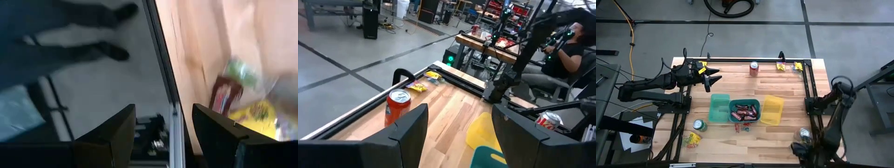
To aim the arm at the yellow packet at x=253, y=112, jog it 144 mm right and 64 mm down.
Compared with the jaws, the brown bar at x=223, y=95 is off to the right.
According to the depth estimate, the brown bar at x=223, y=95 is 244 mm from the camera.
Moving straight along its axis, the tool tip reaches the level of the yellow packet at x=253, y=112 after 102 mm.
